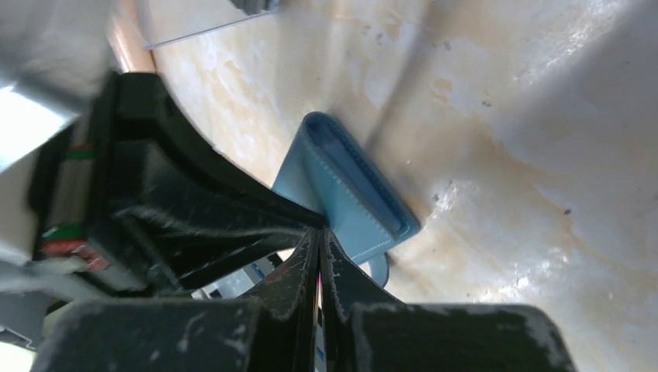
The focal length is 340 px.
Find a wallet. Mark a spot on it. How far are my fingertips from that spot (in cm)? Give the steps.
Where the fingertips would meet: pixel (320, 234), depth ≈ 14.9 cm
Wallet: pixel (330, 178), depth ≈ 16.5 cm
Ahead = object depth - fingertip depth = 16.5 - 14.9 = 1.6 cm
Right of the fingertips ≈ 0.4 cm
Down from the fingertips ≈ -2.5 cm
Straight-line distance = sqrt(ahead^2 + right^2 + down^2) = sqrt(1.6^2 + 0.4^2 + (-2.5)^2) = 3.0 cm
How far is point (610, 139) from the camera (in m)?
0.085
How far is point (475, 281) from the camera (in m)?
0.146
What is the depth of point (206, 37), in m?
0.236
